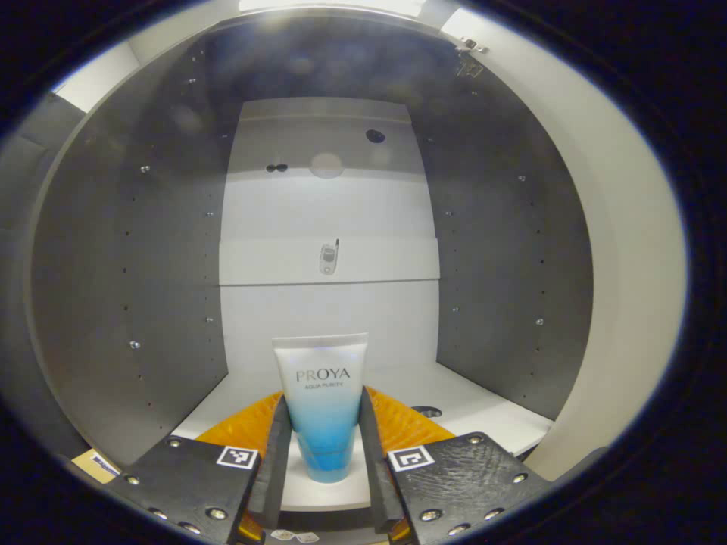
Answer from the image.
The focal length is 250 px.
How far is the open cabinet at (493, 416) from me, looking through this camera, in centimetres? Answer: 19.4 centimetres
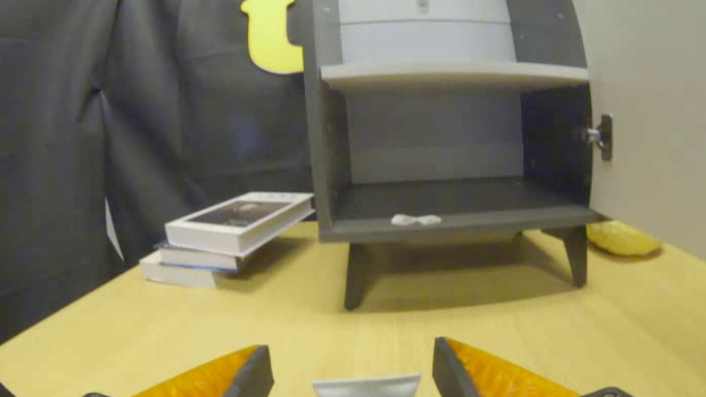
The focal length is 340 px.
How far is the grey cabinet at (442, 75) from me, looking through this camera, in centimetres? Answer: 36.3 centimetres
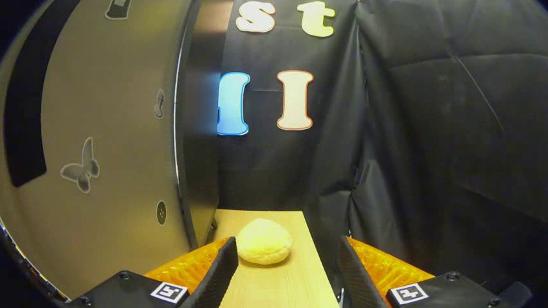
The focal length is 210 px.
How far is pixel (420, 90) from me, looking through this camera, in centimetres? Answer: 48.6 centimetres
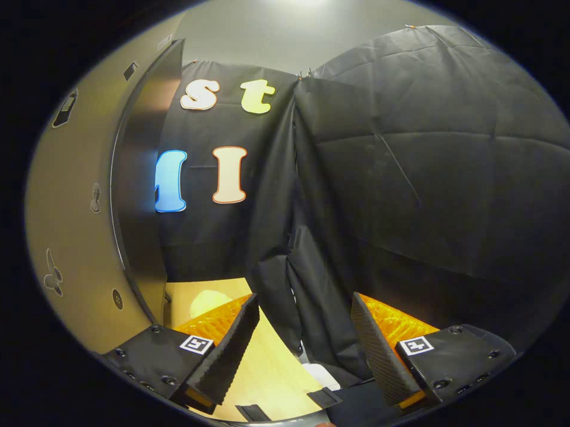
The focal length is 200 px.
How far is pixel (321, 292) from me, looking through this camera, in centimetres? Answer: 81.9 centimetres
